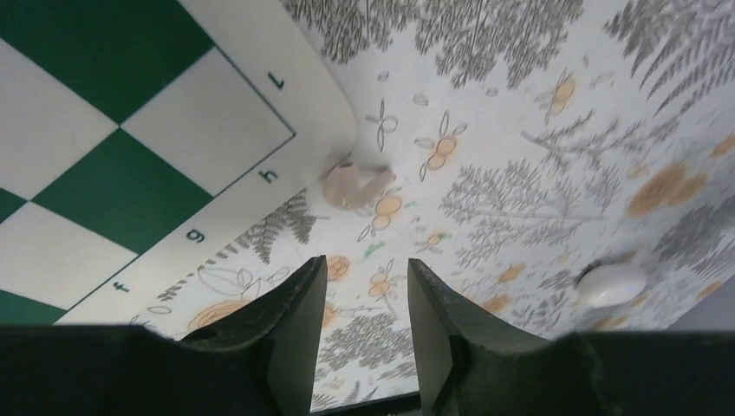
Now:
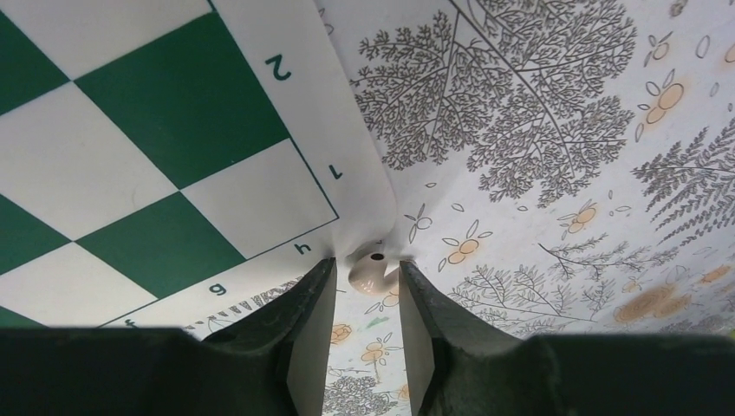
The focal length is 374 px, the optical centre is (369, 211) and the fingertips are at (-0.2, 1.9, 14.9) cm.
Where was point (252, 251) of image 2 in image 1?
[217, 186]
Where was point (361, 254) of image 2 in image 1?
[330, 171]
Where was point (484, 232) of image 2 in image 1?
[458, 127]
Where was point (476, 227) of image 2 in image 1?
[447, 122]
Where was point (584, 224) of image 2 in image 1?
[566, 103]
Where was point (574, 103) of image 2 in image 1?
out of view
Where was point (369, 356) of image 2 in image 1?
[377, 290]
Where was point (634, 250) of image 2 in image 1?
[628, 126]
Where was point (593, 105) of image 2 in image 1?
out of view
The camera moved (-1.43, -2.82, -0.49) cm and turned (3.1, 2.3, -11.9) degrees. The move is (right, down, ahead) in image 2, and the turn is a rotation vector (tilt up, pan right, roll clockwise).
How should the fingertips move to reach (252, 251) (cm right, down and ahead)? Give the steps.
In image 1: (217, 186)
Lens distortion: small
With the camera's turn undone = (217, 186) rotated by (-3.1, -2.3, 11.9) degrees = (207, 173)
Disparity in y = 173 − 251 = -78 px
Pixels from centre = 173 − 211 = -38 px
Depth = (focal length × move down − pixels from centre × move ahead) ÷ disparity = (374 × (-2.82) − (-38) × (-0.49)) ÷ (-78) = (-1054.68 − 18.62) ÷ (-78) = -1073.3 ÷ (-78) = 13.8 cm
Right of the camera = (x − centre x) × depth ÷ focal length = (252 − 369) × 13.8 ÷ 374 = -4.3 cm
Down from the camera = (y − centre y) × depth ÷ focal length = (251 − 211) × 13.8 ÷ 374 = 1.5 cm
Offset = (right, down, depth) − fingertips = (-4.3, 1.5, 13.8) − (-0.2, 1.9, 14.9) = (-4.1, -0.4, -1.1) cm
Would closing now pinch that exact spot? maybe
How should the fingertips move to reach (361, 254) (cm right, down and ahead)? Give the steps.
In image 1: (330, 171)
Lens distortion: small
With the camera's turn undone = (330, 171) rotated by (-3.1, -2.3, 11.9) degrees = (322, 182)
Disparity in y = 182 − 254 = -72 px
Pixels from centre = 182 − 211 = -29 px
Depth = (focal length × move down − pixels from centre × move ahead) ÷ disparity = (374 × (-2.82) − (-29) × (-0.49)) ÷ (-72) = (-1054.68 − 14.21) ÷ (-72) = -1068.89 ÷ (-72) = 14.8 cm
Right of the camera = (x − centre x) × depth ÷ focal length = (361 − 369) × 14.8 ÷ 374 = -0.3 cm
Down from the camera = (y − centre y) × depth ÷ focal length = (254 − 211) × 14.8 ÷ 374 = 1.7 cm
Offset = (right, down, depth) − fingertips = (-0.3, 1.7, 14.8) − (-0.2, 1.9, 14.9) = (-0.1, -0.2, -0.1) cm
Would closing now pinch that exact spot? yes
